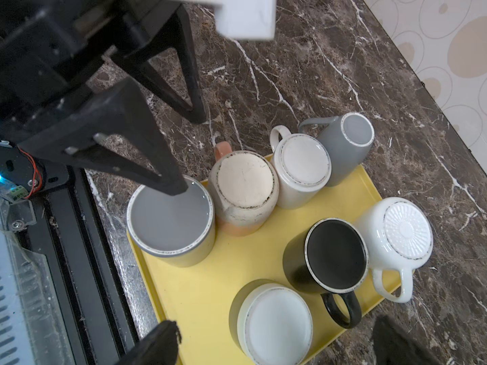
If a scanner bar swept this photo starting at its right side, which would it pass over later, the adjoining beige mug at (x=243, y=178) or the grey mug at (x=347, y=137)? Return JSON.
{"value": "the adjoining beige mug"}
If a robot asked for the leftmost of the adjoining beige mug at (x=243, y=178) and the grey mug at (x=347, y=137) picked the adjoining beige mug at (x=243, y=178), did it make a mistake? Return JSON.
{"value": "no"}
